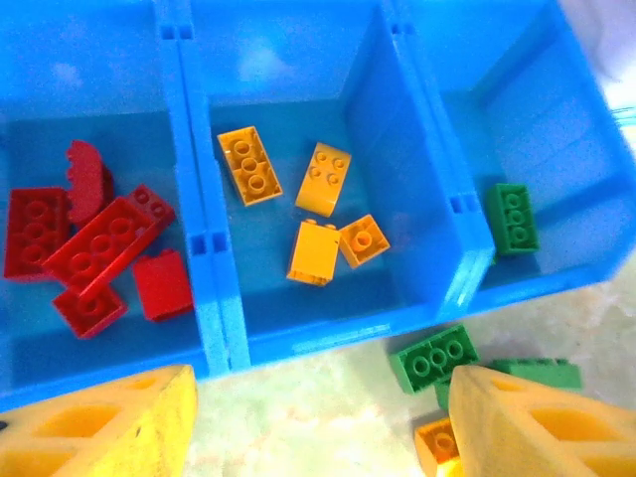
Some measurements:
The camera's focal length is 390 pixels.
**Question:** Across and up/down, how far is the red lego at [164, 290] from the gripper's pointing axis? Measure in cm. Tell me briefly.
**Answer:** Move the gripper 10.7cm to the left and 8.6cm down.

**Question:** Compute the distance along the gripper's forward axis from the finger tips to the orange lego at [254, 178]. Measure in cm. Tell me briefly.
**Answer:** About 22.1cm.

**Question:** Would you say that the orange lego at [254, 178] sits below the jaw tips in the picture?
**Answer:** No.

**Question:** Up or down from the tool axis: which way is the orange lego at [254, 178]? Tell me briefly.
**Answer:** Go down.

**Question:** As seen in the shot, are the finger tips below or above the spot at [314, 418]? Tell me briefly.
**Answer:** In the shot, the finger tips are above the spot at [314, 418].

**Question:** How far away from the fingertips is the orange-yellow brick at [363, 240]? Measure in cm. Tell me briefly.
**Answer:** Approximately 23.0cm.

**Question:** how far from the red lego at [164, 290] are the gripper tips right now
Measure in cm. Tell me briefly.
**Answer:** About 19.7cm from the red lego at [164, 290].

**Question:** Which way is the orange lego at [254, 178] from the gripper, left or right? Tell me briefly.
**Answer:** For the orange lego at [254, 178], it's left.

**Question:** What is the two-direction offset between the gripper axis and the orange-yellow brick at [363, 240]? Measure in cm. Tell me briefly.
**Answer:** Shift 3.2cm to the right and 8.6cm down.

